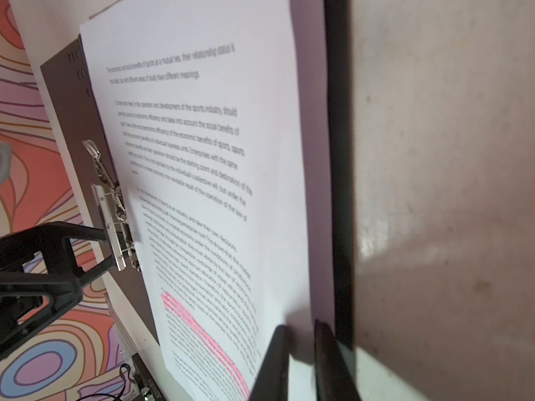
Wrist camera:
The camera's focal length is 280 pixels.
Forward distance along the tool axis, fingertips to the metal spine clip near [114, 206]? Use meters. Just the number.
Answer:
0.143
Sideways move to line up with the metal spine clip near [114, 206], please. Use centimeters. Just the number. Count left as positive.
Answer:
15.5
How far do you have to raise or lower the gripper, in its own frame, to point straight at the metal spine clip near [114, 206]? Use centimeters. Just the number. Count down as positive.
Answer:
4.0
